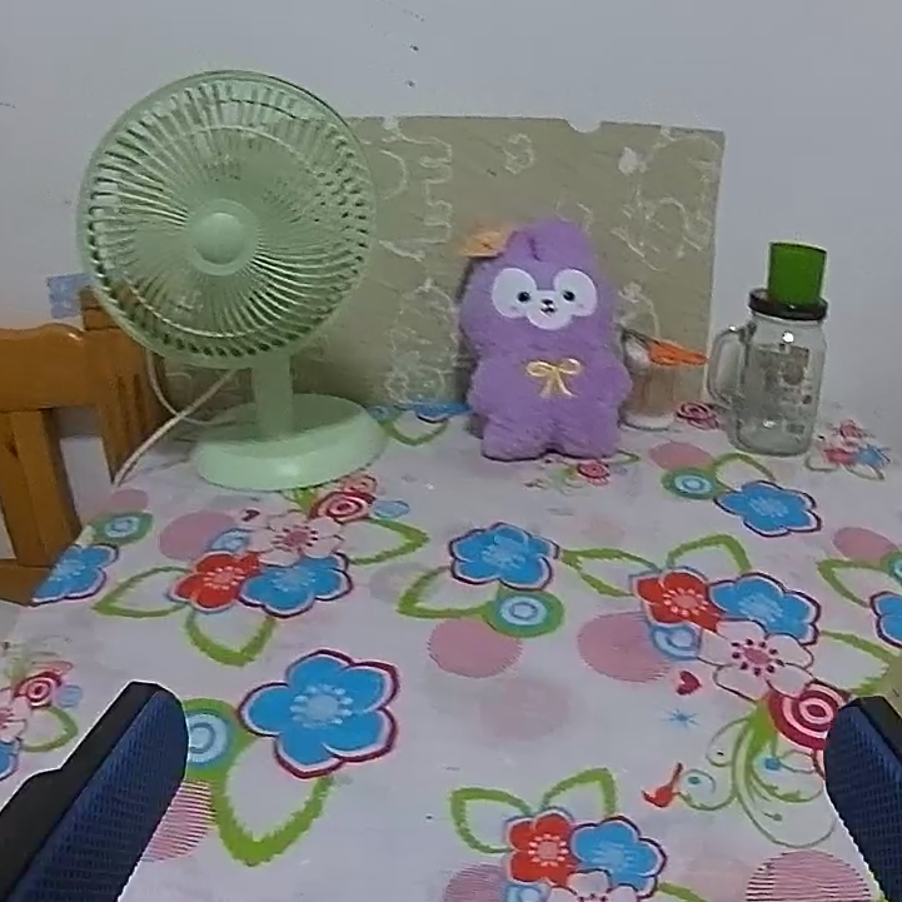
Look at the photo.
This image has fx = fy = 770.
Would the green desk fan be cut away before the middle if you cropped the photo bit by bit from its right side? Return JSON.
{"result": "no"}
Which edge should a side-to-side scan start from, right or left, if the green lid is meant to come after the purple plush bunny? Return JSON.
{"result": "left"}
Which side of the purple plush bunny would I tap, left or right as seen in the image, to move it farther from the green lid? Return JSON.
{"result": "right"}
